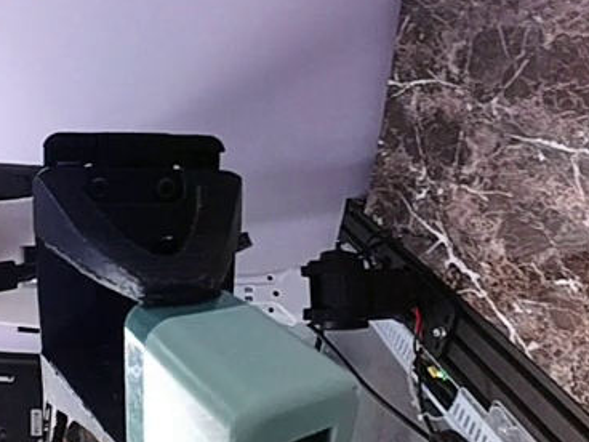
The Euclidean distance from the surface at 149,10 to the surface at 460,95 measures 39cm.
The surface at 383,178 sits 74cm from the camera.
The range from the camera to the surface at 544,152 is 47cm.
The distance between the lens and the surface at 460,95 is 59cm.
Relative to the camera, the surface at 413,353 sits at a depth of 65cm.
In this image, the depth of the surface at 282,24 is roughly 69cm.
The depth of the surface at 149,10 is 63cm.
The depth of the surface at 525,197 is 49cm.
